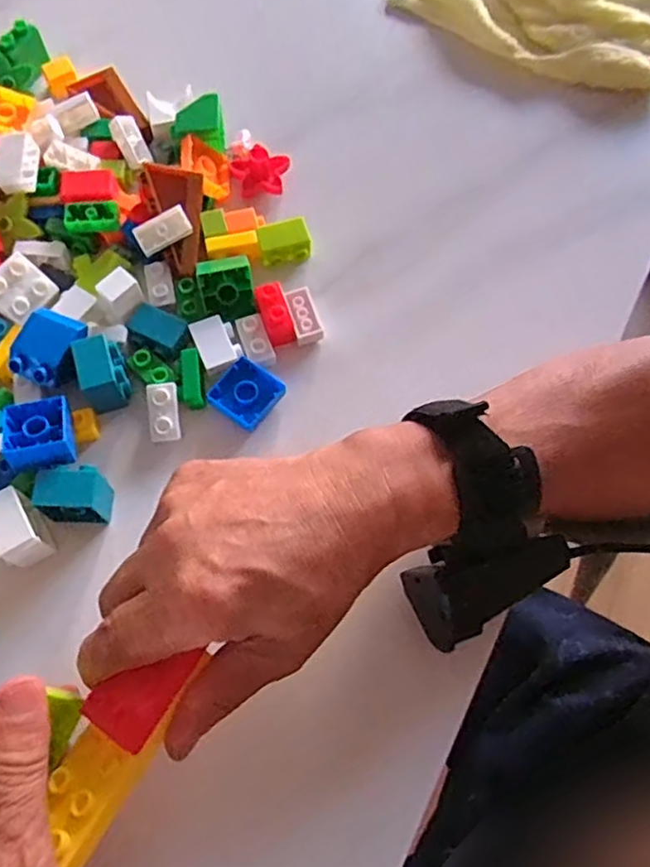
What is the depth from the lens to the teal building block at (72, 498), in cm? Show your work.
Opposite edges: (30, 494), (114, 494)
Actual size parallel to the image plane ≈ 4.4 cm
Apparent size = 114 - 30 = 84 px
Focal length ≈ 650 px
Depth = focal length × actual size / apparent size = 650 × 4.4 / 84 = 34.0 cm
